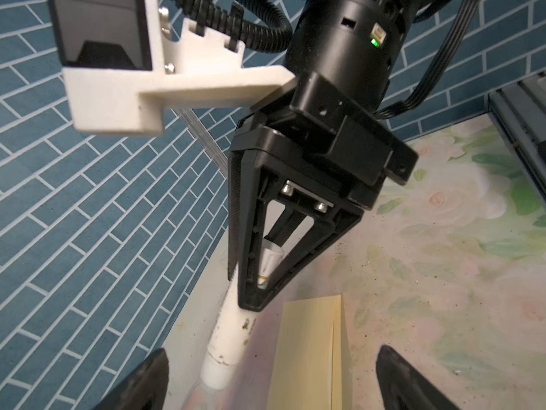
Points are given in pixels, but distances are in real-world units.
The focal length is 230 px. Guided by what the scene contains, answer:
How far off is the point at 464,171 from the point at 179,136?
0.737 meters

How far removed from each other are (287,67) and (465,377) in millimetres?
324

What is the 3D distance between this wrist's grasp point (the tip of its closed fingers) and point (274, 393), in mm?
311

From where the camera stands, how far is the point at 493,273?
0.936ft

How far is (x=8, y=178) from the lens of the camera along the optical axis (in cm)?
43.0

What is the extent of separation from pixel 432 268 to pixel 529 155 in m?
0.240

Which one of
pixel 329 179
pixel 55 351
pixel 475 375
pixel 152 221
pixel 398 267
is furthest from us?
pixel 152 221

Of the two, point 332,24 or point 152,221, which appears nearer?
point 332,24

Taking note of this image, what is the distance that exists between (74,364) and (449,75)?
0.962 metres

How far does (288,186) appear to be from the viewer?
0.347ft

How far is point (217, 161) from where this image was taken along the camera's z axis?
84.1cm

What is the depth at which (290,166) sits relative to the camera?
0.101m

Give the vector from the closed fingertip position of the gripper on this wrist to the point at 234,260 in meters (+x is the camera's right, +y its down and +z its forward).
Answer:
(-0.023, -0.025, 0.056)

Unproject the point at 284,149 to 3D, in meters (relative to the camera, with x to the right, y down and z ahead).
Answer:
(0.005, -0.021, 0.099)

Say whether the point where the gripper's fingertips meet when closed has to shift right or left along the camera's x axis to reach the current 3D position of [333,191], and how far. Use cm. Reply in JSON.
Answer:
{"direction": "right", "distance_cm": 3.0}

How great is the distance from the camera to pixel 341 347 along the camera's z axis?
0.317 m

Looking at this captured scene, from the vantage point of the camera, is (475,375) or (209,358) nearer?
(209,358)

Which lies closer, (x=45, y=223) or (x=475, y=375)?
(x=475, y=375)

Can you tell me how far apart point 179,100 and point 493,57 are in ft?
2.149

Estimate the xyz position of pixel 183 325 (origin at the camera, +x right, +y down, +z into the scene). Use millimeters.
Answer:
(-223, 281, 549)

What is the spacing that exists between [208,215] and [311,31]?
705mm

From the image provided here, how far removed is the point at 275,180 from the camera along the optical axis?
103 millimetres

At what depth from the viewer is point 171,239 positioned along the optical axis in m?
0.653

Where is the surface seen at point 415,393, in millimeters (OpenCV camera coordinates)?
(42, 52, 64)

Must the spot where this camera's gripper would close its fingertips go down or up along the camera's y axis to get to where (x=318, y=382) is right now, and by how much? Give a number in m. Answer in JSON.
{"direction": "down", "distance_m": 0.171}

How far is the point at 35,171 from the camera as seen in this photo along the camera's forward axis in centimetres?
46.2

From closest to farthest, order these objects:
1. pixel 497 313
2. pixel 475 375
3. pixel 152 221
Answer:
pixel 475 375 < pixel 497 313 < pixel 152 221
